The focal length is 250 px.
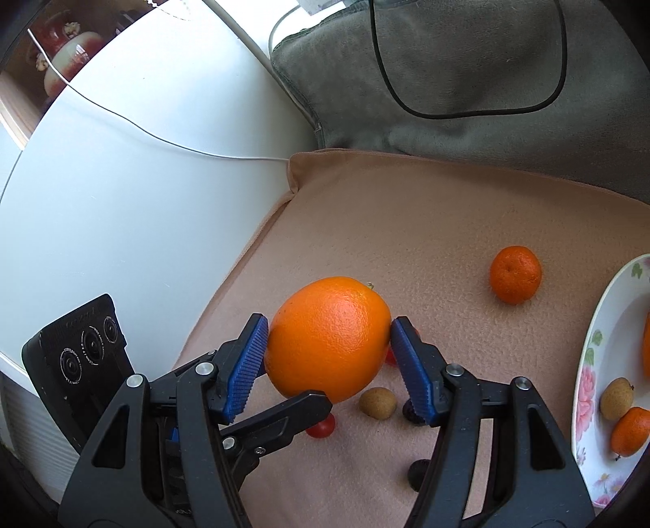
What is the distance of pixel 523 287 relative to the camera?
0.127 meters

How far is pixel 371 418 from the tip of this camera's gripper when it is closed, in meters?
0.095

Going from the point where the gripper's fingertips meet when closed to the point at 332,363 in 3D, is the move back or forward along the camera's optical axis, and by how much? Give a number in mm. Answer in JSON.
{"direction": "back", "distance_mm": 21}

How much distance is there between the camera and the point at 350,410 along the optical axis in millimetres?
169

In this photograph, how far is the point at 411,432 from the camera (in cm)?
13.6

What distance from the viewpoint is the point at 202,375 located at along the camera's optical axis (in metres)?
0.069

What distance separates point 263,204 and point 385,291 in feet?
0.769

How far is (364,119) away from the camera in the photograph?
28.0 cm

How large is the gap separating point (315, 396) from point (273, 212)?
1.004ft

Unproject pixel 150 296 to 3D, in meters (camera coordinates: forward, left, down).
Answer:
(0.279, 0.241, 0.055)

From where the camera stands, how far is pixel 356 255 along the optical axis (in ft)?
0.825

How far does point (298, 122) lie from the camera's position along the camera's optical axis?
13.76 inches

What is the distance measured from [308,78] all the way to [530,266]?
1.021 feet

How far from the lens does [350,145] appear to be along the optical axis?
325mm

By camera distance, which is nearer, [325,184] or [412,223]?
[412,223]

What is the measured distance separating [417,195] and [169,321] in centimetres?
36.8

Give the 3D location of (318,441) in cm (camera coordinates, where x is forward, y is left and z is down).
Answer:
(16.4, 0.7, 15.1)

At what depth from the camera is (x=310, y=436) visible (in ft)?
0.557

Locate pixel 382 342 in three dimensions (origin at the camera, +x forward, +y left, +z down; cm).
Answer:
(11.5, -2.7, 4.2)

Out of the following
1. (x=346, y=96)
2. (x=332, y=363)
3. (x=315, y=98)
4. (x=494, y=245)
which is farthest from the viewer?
(x=315, y=98)

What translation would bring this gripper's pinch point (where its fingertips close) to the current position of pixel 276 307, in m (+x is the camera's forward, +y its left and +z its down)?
(0.144, 0.057, 0.020)

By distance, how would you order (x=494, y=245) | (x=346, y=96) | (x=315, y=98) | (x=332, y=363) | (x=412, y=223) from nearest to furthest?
(x=332, y=363) → (x=494, y=245) → (x=412, y=223) → (x=346, y=96) → (x=315, y=98)

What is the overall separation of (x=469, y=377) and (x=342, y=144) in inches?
13.02

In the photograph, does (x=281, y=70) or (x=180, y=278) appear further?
(x=180, y=278)

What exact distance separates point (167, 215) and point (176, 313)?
0.470 ft

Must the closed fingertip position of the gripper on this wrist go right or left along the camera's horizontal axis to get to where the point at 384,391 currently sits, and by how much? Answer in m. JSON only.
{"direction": "right", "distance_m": 0.039}
